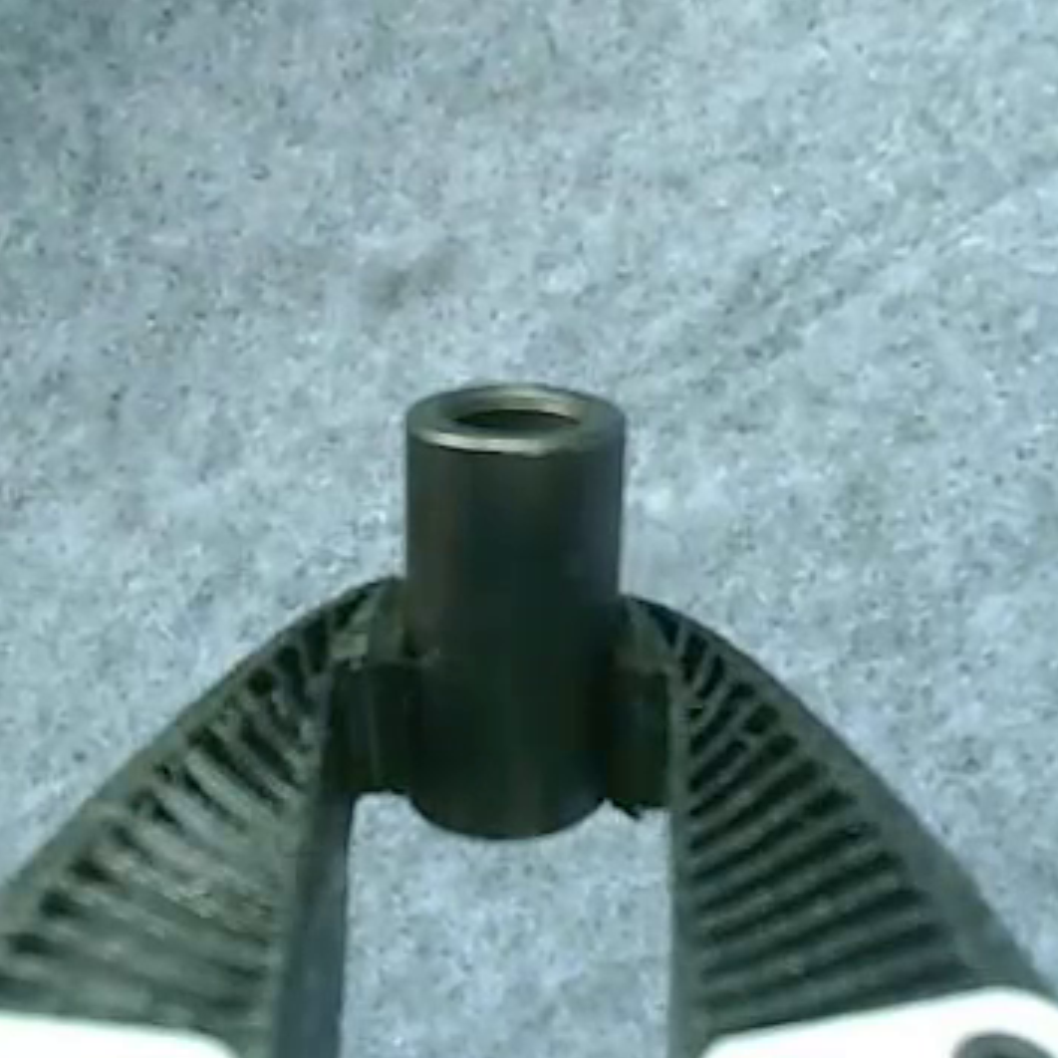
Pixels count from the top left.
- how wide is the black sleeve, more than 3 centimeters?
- No
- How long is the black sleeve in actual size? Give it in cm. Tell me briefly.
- It measures roughly 4.0 centimeters.
